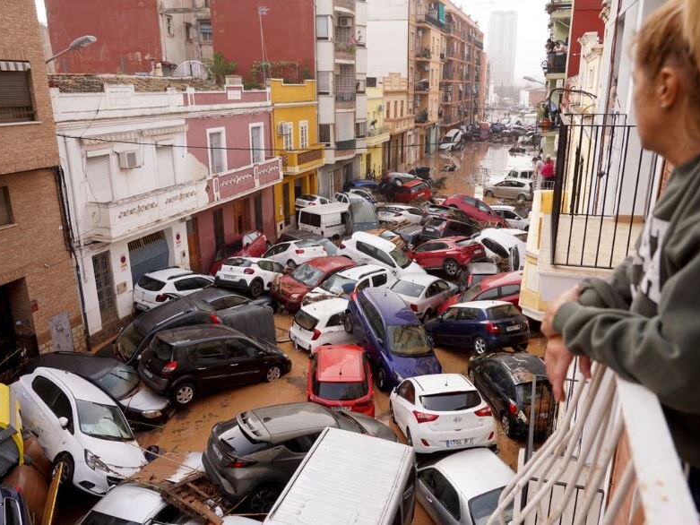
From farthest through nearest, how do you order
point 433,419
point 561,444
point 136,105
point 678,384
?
point 136,105
point 433,419
point 561,444
point 678,384

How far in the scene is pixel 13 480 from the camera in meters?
7.43

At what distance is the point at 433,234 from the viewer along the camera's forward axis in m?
23.7

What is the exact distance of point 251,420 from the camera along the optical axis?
8.31 meters

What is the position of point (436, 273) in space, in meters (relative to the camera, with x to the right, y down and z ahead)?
(3.17, 0.41, 20.36)

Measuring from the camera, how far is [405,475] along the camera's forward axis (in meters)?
6.66

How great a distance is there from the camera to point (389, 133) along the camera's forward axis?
140ft

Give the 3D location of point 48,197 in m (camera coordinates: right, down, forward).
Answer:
(-7.42, -1.60, 13.72)

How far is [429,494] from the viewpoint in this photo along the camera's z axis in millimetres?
8270

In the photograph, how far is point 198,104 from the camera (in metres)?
20.2

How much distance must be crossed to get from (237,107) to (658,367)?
23.3 meters

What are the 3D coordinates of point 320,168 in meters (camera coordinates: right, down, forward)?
(-1.75, -5.56, 32.89)

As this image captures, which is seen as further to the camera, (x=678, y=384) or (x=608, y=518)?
(x=608, y=518)

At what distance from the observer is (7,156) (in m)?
12.1

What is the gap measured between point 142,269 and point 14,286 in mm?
4573

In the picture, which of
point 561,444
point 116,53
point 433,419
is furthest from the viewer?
point 116,53

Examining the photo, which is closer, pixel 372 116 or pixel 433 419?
pixel 433 419

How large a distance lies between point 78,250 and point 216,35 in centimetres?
1818

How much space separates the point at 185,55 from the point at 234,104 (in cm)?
1224

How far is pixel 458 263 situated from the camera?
1976cm

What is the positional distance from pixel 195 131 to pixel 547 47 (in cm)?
2243

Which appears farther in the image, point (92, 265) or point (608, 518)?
point (92, 265)

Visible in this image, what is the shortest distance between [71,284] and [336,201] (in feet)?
56.6
